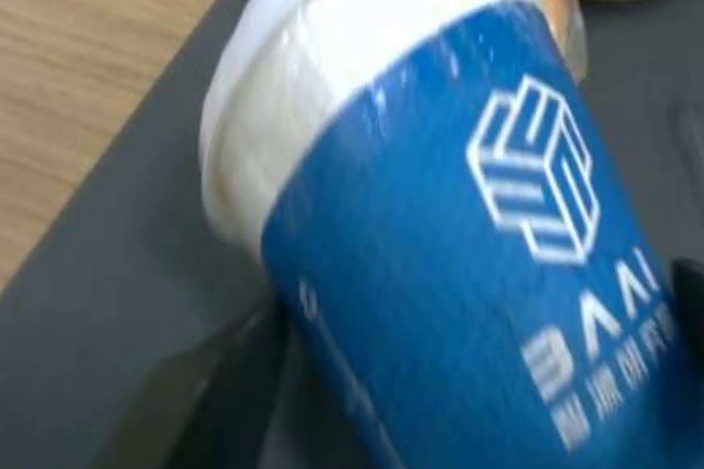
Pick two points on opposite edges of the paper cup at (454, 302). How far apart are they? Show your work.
True span ≈ 7.1 cm
Edges: (316, 359), (639, 227)
Span in pixels = √((639 - 316)² + (359 - 227)²) = 349 px
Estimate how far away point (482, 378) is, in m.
0.10
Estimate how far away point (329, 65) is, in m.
0.11
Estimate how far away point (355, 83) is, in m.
0.10
